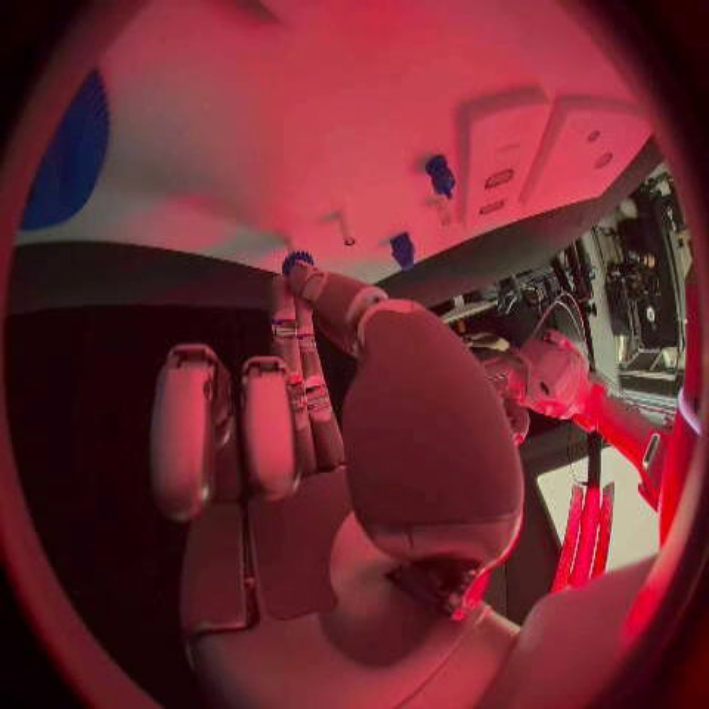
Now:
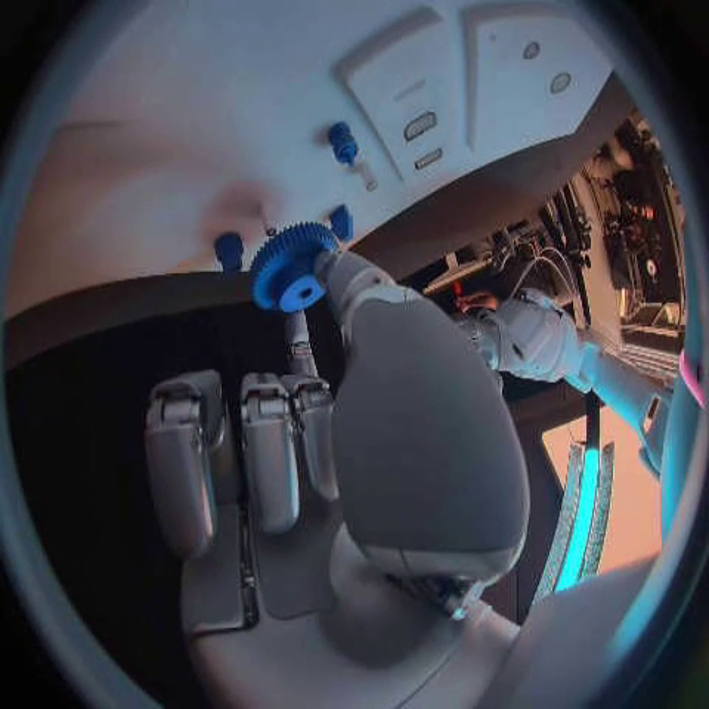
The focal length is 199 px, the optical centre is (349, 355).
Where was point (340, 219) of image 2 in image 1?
[401, 245]
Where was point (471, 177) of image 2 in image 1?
[511, 227]
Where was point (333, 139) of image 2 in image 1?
[431, 170]
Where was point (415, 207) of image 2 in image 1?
[458, 247]
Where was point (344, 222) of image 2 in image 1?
[406, 249]
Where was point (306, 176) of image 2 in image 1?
[391, 196]
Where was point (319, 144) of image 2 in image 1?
[414, 170]
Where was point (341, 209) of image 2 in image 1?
[404, 236]
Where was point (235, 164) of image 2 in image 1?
[339, 156]
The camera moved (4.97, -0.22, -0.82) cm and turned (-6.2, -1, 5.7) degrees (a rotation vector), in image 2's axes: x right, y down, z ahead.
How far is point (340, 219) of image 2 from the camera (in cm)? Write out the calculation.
Same point in image 1: (401, 245)
Lens distortion: too large to triangulate
Depth ≈ 16.3 cm
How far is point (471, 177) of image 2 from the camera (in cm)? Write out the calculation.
Same point in image 1: (511, 227)
Lens distortion: too large to triangulate
Depth ≈ 16.9 cm
